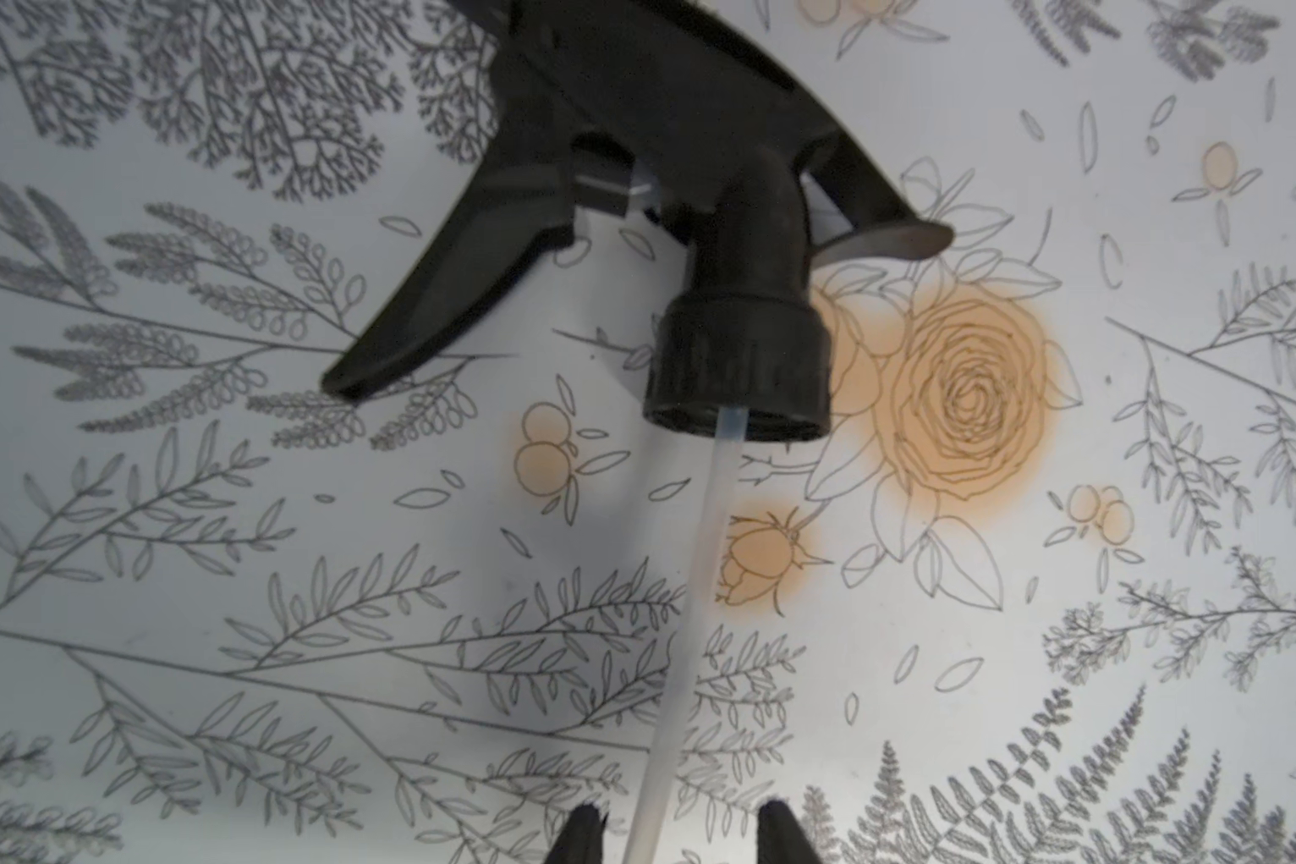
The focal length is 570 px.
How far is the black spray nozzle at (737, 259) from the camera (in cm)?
8.7
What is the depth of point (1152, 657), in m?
0.137
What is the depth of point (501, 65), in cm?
8.6
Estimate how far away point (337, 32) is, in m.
0.094
